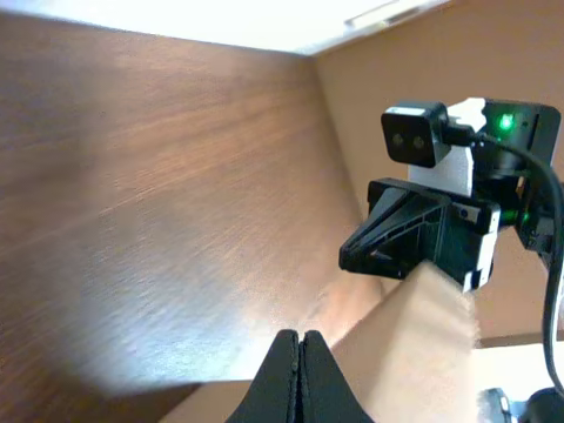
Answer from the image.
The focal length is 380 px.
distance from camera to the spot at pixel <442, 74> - 79.0 cm
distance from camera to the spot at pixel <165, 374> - 31.2 cm
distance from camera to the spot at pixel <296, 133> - 67.9 cm
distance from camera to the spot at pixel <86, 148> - 29.6 cm
